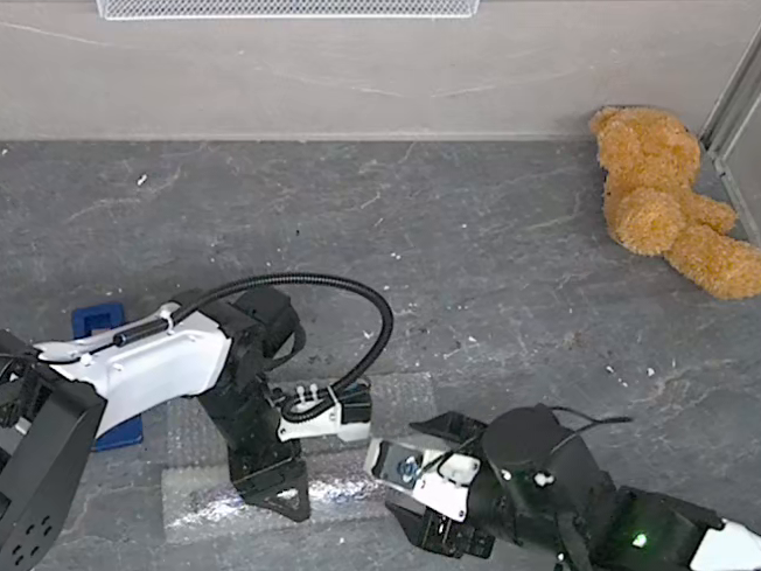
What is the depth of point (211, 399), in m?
0.77
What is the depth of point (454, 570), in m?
0.86
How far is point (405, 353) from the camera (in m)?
1.02
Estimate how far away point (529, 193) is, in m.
1.18
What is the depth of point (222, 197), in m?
1.18
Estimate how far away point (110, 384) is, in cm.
54.5
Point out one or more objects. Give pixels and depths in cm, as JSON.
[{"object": "tan teddy bear", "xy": [644, 216], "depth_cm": 95.4}]
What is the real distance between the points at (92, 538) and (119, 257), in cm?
36.3
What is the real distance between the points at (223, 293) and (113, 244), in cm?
46.4
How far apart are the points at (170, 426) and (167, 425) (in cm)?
0.5
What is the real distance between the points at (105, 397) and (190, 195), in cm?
67.7
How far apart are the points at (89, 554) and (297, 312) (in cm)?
33.0
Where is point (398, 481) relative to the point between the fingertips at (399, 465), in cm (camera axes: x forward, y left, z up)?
-13.4, 2.1, 2.6
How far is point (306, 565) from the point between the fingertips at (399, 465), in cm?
15.2
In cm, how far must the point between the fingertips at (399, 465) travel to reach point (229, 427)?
16.8
